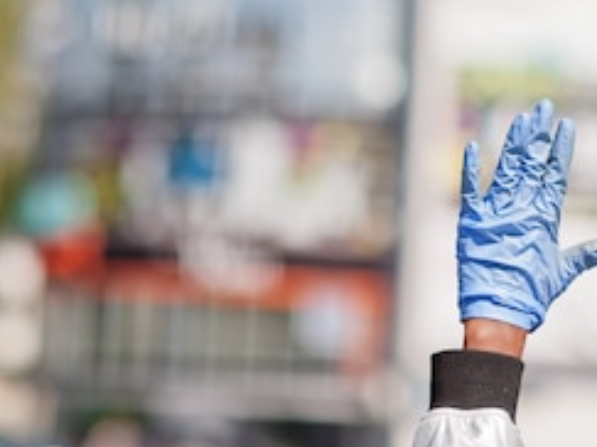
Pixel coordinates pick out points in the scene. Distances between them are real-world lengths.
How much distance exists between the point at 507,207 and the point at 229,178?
43.2m

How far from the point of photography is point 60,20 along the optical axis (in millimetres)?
48592

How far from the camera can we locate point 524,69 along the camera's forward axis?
4265cm

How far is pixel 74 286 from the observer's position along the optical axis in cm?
4771

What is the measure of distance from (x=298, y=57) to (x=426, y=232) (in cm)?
519

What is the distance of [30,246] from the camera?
52070 millimetres

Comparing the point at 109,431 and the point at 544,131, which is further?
the point at 109,431

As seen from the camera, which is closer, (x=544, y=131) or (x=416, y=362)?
(x=544, y=131)

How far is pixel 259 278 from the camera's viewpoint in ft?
149

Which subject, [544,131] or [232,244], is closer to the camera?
[544,131]

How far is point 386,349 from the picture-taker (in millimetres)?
44442

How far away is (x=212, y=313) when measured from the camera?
151 feet

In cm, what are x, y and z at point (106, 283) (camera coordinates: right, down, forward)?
(-452, 143, 4707)

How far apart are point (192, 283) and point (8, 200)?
4.89m

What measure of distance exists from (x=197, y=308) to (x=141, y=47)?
6346 millimetres

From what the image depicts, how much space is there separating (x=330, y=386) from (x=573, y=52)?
9.40 meters

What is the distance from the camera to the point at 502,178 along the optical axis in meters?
2.22

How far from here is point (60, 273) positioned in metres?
48.0

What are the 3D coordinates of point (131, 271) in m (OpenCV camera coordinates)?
(-3.92, 1.13, 46.77)

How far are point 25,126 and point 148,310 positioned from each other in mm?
5290

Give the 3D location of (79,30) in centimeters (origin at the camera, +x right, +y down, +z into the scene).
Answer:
(-526, -465, 4837)
